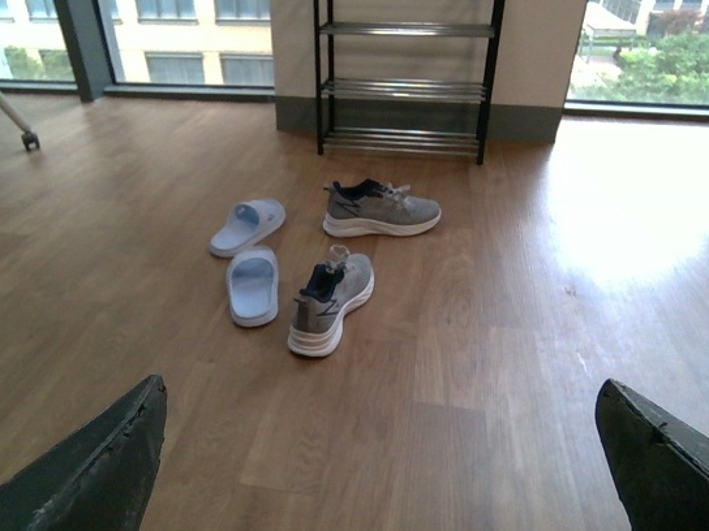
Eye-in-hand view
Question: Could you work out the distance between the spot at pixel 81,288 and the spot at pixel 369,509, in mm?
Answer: The distance of the spot at pixel 81,288 from the spot at pixel 369,509 is about 707 mm.

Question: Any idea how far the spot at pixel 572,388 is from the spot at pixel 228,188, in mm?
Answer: distance from the spot at pixel 572,388 to the spot at pixel 228,188 is roughly 1000 mm

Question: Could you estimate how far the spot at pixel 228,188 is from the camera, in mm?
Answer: The spot at pixel 228,188 sits 1412 mm from the camera.

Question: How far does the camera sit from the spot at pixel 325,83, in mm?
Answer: The camera is separated from the spot at pixel 325,83 by 1654 mm.

